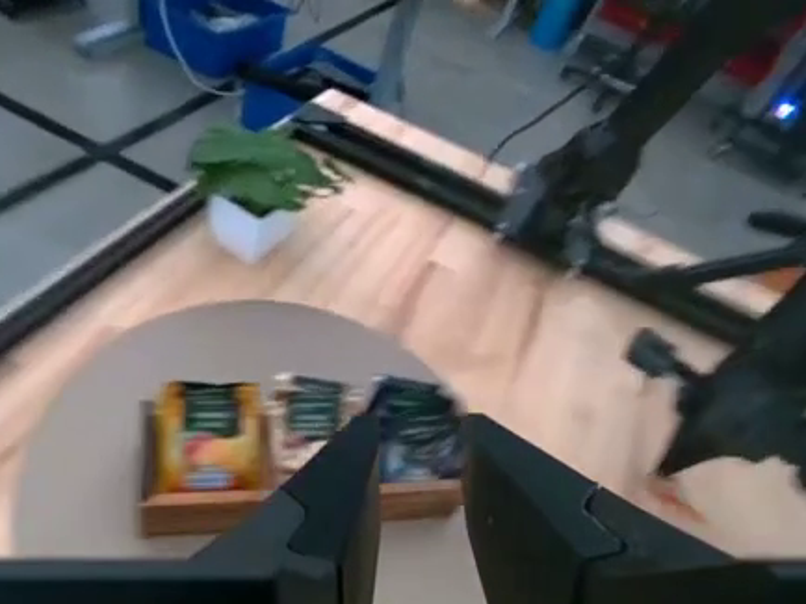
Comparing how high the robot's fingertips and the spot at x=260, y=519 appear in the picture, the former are higher.
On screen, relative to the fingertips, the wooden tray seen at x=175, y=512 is lower.
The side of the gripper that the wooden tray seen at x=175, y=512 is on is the left.
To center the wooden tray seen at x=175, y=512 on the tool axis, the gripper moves 13.9 cm left and 18.7 cm down.
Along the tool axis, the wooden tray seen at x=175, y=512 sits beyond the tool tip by 23.8 cm.
